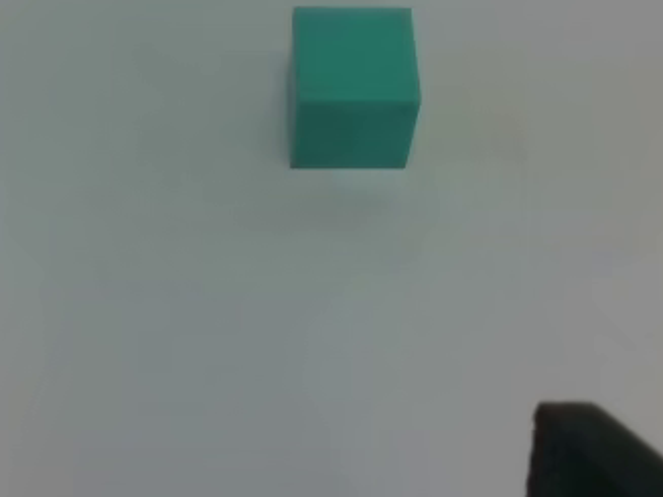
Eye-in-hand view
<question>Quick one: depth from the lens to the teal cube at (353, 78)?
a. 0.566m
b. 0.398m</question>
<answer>b</answer>
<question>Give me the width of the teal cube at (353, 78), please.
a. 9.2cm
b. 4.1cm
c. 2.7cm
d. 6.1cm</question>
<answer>b</answer>
